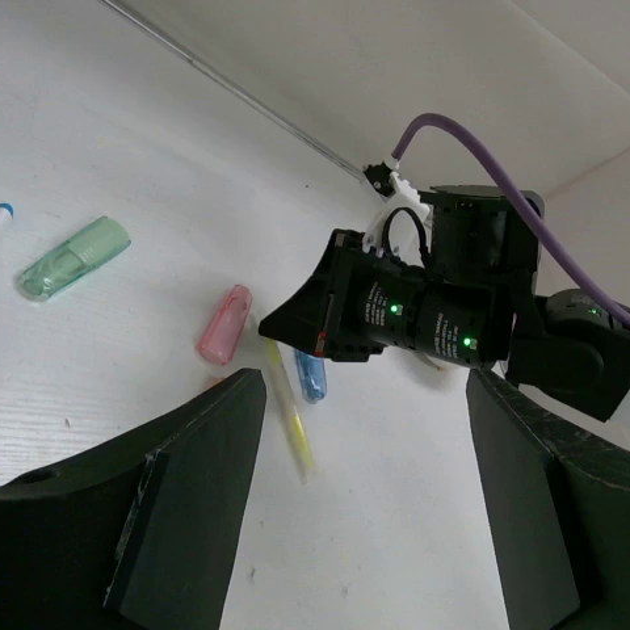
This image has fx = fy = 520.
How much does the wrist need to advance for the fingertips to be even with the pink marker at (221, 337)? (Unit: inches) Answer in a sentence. Measured along the approach axis, the fingertips are short of the pink marker at (221, 337) by 6.3 in.
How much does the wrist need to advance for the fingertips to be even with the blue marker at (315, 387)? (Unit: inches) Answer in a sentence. Measured along the approach axis, the fingertips are short of the blue marker at (315, 387) by 6.5 in.
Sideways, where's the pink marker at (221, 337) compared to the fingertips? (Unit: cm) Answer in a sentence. Relative to the jaws, the side-to-side position of the pink marker at (221, 337) is 12.0 cm to the left.
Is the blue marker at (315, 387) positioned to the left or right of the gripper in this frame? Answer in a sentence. The lateral correction needed for the blue marker at (315, 387) is to the left.
